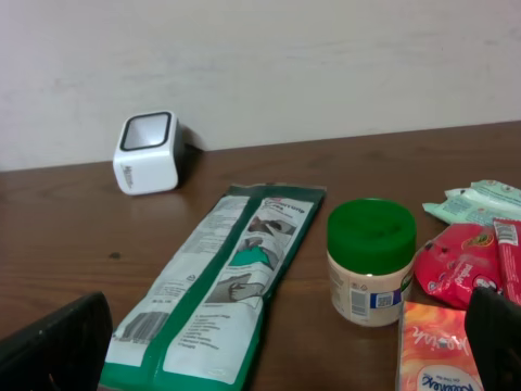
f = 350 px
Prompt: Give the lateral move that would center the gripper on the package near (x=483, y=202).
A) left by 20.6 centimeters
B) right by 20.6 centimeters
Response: B) right by 20.6 centimeters

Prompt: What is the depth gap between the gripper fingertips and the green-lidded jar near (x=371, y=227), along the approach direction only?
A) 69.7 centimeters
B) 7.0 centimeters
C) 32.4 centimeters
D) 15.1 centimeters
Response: D) 15.1 centimeters

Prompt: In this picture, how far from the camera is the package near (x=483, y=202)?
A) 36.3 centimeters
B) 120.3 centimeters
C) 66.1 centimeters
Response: A) 36.3 centimeters

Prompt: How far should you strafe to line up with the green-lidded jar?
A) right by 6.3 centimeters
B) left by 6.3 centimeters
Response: A) right by 6.3 centimeters

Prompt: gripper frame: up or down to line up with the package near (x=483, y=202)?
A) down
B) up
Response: A) down

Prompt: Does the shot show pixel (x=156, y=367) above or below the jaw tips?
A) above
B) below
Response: B) below

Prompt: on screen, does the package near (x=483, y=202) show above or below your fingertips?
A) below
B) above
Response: B) above

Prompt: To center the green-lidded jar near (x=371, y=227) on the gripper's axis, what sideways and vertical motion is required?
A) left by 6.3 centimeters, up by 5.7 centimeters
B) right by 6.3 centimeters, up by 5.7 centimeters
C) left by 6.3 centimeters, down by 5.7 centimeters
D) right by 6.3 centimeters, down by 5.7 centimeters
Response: D) right by 6.3 centimeters, down by 5.7 centimeters

